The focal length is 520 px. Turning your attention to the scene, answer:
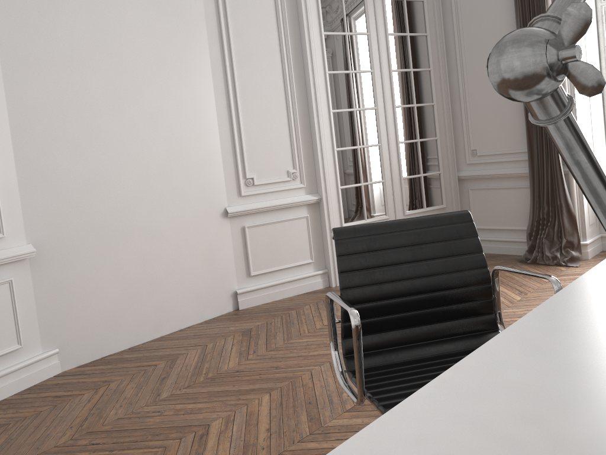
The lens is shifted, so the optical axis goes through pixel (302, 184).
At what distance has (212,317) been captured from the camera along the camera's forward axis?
3.99 m

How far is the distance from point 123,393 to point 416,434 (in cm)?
246

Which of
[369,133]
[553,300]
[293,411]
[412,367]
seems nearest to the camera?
[553,300]

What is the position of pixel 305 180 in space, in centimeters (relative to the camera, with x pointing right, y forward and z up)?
(2, 444, 4)

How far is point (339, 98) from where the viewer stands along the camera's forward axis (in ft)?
15.0

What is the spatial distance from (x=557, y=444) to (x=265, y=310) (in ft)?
11.3

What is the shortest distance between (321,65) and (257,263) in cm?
176

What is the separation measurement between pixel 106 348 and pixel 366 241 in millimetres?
2469

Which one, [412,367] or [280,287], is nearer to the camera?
[412,367]

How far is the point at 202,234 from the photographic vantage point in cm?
396

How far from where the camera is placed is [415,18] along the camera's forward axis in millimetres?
4973

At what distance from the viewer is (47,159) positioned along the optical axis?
3.21m

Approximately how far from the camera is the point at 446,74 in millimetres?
5121

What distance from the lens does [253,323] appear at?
3.76m

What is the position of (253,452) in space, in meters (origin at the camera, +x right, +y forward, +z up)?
(-0.20, 2.10, -1.07)

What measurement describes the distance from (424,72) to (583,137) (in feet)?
16.3

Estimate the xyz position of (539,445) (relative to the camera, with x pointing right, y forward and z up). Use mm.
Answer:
(315, 696, -346)

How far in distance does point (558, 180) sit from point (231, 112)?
2.82m

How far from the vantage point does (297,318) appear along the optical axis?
3759 mm

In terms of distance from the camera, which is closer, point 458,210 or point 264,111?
point 264,111

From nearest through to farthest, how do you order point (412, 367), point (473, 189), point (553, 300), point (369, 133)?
point (553, 300) < point (412, 367) < point (369, 133) < point (473, 189)

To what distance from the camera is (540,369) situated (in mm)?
915

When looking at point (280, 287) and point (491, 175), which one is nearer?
point (280, 287)
